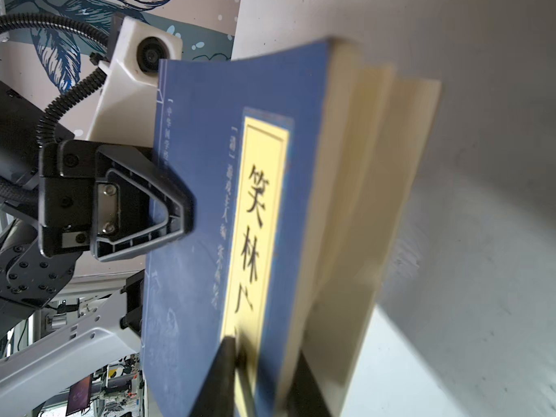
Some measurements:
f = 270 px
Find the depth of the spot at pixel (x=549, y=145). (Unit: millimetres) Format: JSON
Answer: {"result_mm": 125}
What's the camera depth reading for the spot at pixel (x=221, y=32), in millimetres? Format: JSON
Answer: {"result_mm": 497}
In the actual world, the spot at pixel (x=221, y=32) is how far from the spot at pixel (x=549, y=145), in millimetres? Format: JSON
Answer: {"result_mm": 521}
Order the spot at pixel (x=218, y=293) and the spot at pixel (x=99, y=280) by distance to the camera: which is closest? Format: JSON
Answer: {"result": "spot at pixel (x=218, y=293)"}
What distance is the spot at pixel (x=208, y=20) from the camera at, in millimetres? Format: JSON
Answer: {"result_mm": 480}
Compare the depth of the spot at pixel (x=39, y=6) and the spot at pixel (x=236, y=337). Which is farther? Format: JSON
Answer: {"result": "spot at pixel (x=39, y=6)"}
